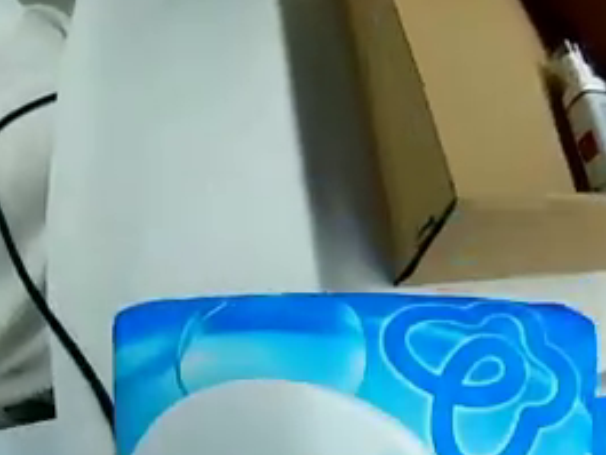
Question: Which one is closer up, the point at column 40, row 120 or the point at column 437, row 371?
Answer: The point at column 437, row 371

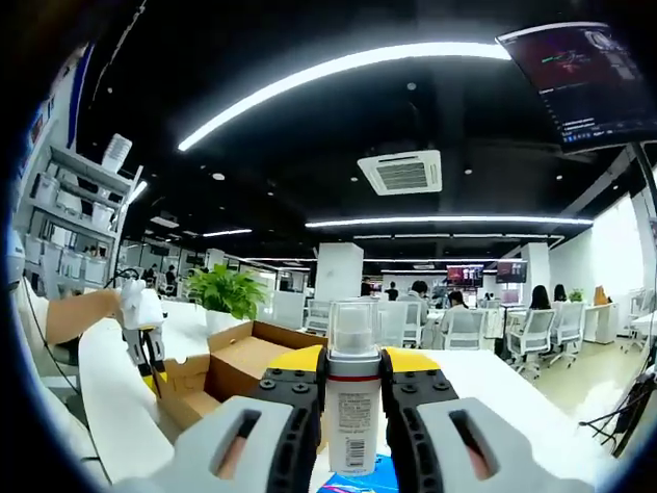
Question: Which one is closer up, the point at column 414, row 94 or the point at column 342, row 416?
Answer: The point at column 342, row 416

